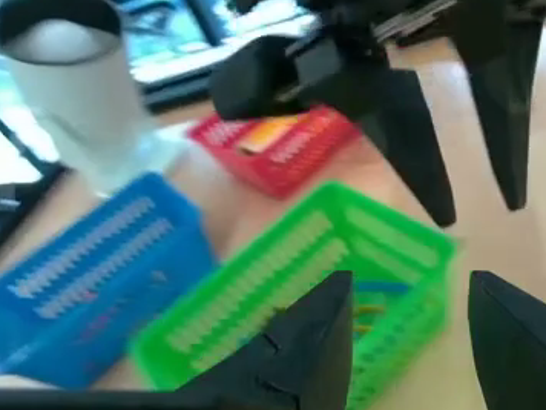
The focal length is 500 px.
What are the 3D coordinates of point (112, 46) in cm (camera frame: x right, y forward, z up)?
(-13.9, 47.3, 14.1)

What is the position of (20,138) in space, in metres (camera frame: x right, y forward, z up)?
(-1.366, 3.026, 0.364)

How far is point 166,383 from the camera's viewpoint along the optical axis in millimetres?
275

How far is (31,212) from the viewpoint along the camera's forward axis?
62.1 cm

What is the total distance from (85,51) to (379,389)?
1.301ft

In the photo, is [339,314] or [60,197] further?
[60,197]

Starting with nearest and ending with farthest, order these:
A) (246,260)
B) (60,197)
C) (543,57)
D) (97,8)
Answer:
(246,260), (543,57), (97,8), (60,197)

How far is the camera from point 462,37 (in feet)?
0.537

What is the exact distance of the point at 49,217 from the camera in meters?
0.600

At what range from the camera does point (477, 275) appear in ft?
0.320

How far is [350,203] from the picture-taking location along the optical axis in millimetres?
301

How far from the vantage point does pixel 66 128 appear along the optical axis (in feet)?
1.636

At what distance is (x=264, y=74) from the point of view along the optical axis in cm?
21.3

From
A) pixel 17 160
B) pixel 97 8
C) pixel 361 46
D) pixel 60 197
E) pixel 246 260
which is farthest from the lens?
pixel 17 160

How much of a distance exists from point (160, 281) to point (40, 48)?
25.3cm

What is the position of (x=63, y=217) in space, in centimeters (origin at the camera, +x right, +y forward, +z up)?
(-22.2, 58.6, -1.3)

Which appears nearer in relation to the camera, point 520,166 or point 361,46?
point 520,166

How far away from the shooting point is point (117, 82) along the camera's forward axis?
490 millimetres

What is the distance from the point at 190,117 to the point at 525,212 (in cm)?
45.0

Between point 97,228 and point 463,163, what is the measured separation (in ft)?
0.982

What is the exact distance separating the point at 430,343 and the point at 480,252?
70mm

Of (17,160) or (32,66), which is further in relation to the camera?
(17,160)

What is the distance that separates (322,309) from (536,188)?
0.944 ft
